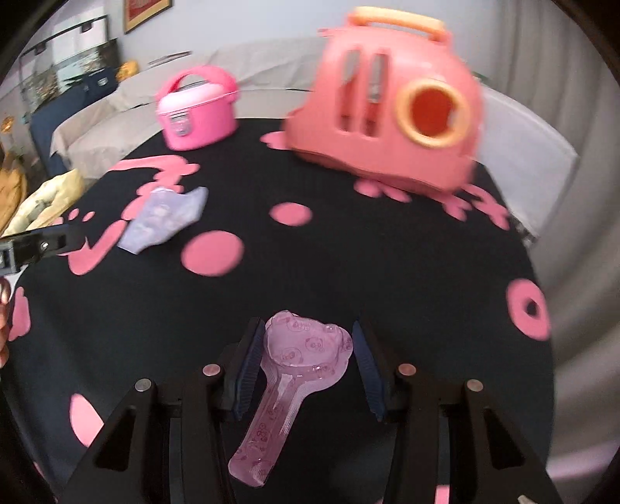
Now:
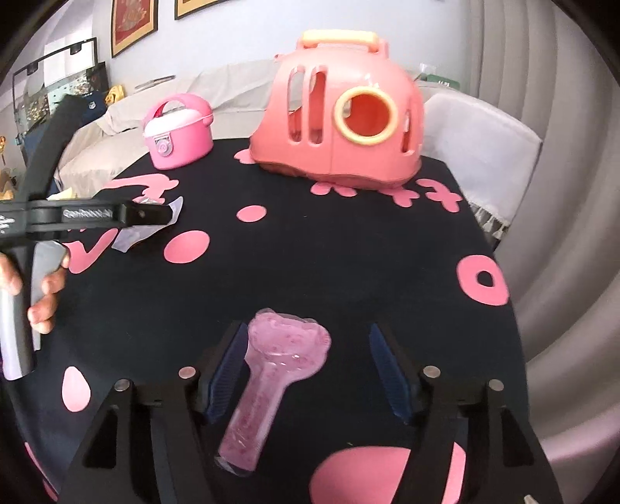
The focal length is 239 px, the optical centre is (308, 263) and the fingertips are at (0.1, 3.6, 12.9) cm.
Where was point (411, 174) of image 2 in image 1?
[463, 180]
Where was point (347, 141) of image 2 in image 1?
[405, 138]
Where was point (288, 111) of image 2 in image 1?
[337, 95]
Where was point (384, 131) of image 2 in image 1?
[446, 132]
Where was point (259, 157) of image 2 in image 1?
[296, 144]
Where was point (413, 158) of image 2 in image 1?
[469, 165]
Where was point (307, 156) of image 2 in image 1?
[357, 150]
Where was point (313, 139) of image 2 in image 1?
[365, 131]
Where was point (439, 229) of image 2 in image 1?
[491, 247]
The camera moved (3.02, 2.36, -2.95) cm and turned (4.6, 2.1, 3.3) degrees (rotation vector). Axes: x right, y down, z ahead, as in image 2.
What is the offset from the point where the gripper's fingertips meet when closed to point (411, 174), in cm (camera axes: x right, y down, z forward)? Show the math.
Same point in image 1: (463, 180)
Lens distortion: too large to triangulate
Estimated depth ~ 23.3 cm
Right of the camera ~ 11.4 cm
Down from the camera ~ -9.8 cm
From the fingertips = (right, down, depth) - fingertips = (11.4, -9.8, 23.3) - (0.1, 3.6, 12.9) = (11.3, -13.4, 10.4) cm
Is that point where the fingertips would close? no
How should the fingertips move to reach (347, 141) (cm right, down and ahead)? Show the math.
Same point in image 1: (405, 138)
Lens distortion: too large to triangulate
Estimated depth ~ 20.1 cm
Right of the camera ~ 3.6 cm
Down from the camera ~ -11.4 cm
From the fingertips = (right, down, depth) - fingertips = (3.6, -11.4, 20.1) - (0.1, 3.6, 12.9) = (3.5, -15.0, 7.2) cm
Is that point where the fingertips would close? no
